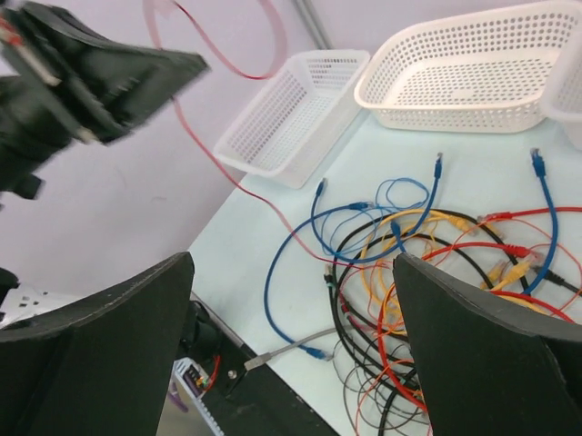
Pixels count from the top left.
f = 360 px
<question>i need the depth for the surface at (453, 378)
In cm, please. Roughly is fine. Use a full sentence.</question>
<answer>The surface at (453, 378) sits 9cm from the camera.</answer>
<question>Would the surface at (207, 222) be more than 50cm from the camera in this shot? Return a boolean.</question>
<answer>True</answer>
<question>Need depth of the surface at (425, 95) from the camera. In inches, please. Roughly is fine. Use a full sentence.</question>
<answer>From the lens, the surface at (425, 95) is about 28in away.</answer>
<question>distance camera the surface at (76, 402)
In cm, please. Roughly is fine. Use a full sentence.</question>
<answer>The range from the camera to the surface at (76, 402) is 7cm.</answer>
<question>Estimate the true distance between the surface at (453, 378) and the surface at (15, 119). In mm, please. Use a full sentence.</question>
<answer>The distance from the surface at (453, 378) to the surface at (15, 119) is 319mm.</answer>
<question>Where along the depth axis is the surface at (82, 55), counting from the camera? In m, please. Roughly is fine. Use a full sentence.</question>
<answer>Relative to the camera, the surface at (82, 55) sits at a depth of 0.25m.</answer>
